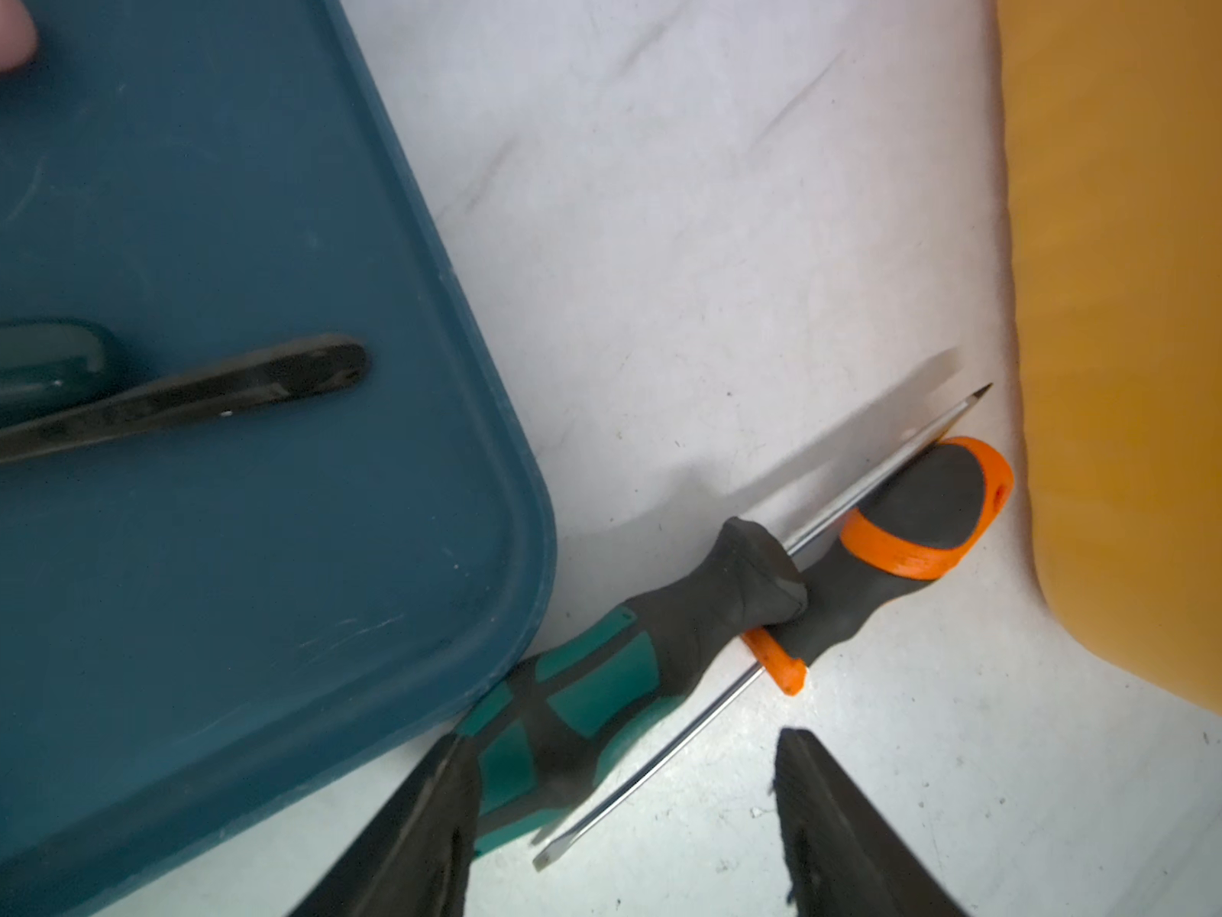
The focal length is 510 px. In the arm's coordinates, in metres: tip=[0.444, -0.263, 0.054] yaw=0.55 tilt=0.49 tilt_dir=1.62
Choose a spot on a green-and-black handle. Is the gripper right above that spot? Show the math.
Green-and-black handle: pixel (609, 698)
Where the gripper would land: (602, 727)
Error right in the picture ≈ 0.002 m
Error up in the picture ≈ 0.005 m
Picture right, in the arm's axes = (cos(yaw), sin(yaw)) = (cos(0.55), sin(0.55)) = (0.853, 0.523)
Picture up, in the arm's axes = (-sin(yaw), cos(yaw)) = (-0.523, 0.853)
Move = error right × picture right + error up × picture up = 0.002 × (0.853, 0.523) + 0.005 × (-0.523, 0.853) = (-0.001, 0.005) m
Target = tip + move = (0.444, -0.263) + (-0.001, 0.005) = (0.443, -0.258) m
Length of the move = √((-0.001)² + 0.005²) = 0.005 m
Lined up (within 0.02 m)? 0.005 < 0.02, so yes
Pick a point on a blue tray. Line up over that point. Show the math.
Blue tray: pixel (172, 556)
Where the gripper would land: (602, 727)
Error right in the picture ≈ -0.085 m
Error up in the picture ≈ 0.032 m
Picture right, in the arm's axes = (cos(yaw), sin(yaw)) = (cos(0.55), sin(0.55)) = (0.853, 0.523)
Picture up, in the arm's axes = (-sin(yaw), cos(yaw)) = (-0.523, 0.853)
Move = error right × picture right + error up × picture up = -0.085 × (0.853, 0.523) + 0.032 × (-0.523, 0.853) = (-0.089, -0.017) m
Target = tip + move = (0.444, -0.263) + (-0.089, -0.017) = (0.355, -0.280) m
Length of the move = √((-0.089)² + (-0.017)²) = 0.091 m
Lined up before moving (within 0.02 m)? 0.091 ≥ 0.02, so no
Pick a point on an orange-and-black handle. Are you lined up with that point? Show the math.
Orange-and-black handle: pixel (918, 516)
Where the gripper would land: (602, 727)
Error right in the picture ≈ 0.077 m
Error up in the picture ≈ 0.036 m
Picture right, in the arm's axes = (cos(yaw), sin(yaw)) = (cos(0.55), sin(0.55)) = (0.853, 0.523)
Picture up, in the arm's axes = (-sin(yaw), cos(yaw)) = (-0.523, 0.853)
Move = error right × picture right + error up × picture up = 0.077 × (0.853, 0.523) + 0.036 × (-0.523, 0.853) = (0.047, 0.071) m
Target = tip + move = (0.444, -0.263) + (0.047, 0.071) = (0.491, -0.192) m
Length of the move = √(0.047² + 0.071²) = 0.085 m
Lined up (within 0.02 m)? 0.085 ≥ 0.02, so no
